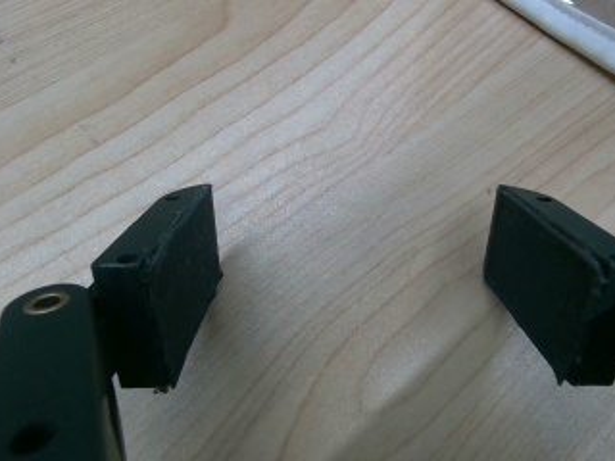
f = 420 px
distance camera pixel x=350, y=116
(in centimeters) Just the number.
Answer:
12.4
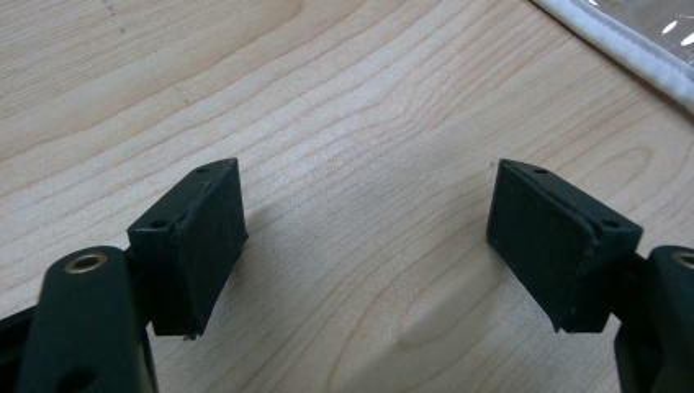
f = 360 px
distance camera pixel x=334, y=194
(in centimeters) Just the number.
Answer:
10.8
